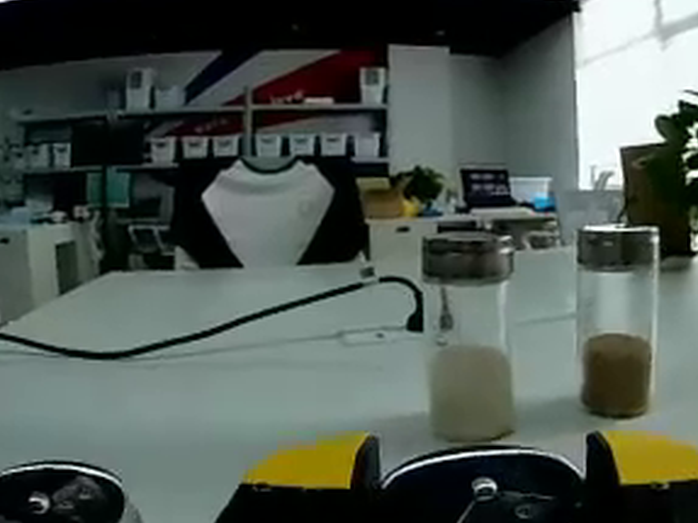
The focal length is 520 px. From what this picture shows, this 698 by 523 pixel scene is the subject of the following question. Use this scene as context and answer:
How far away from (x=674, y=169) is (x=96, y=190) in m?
3.793

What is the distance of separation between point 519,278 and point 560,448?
593mm

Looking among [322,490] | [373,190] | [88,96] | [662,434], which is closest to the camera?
[322,490]

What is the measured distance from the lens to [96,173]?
3552 mm

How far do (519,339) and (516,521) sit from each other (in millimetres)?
421

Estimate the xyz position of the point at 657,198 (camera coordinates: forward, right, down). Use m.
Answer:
(0.881, 0.612, -0.121)

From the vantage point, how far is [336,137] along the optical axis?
16.332 ft

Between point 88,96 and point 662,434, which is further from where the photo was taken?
point 88,96

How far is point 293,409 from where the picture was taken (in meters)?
0.357

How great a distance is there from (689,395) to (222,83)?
529.2 centimetres

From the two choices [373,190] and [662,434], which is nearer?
[662,434]

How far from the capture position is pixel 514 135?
5.089 meters

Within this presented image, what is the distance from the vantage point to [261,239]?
1180 mm

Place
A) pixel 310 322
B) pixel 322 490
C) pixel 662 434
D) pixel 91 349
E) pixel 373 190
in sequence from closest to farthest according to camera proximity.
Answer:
pixel 322 490 → pixel 662 434 → pixel 91 349 → pixel 310 322 → pixel 373 190

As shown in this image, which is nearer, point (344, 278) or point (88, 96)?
point (344, 278)

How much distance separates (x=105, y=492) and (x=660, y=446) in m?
0.114

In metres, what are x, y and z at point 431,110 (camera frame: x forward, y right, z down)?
(5.049, 0.819, -1.548)

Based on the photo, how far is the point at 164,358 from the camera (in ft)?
1.556

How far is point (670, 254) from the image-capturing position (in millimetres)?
916

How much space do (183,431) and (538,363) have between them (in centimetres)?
28.8

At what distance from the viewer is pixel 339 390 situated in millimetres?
391

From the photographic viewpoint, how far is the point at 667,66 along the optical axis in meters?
2.727

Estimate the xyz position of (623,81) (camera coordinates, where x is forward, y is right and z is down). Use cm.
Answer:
(323.0, 200.3, -134.6)
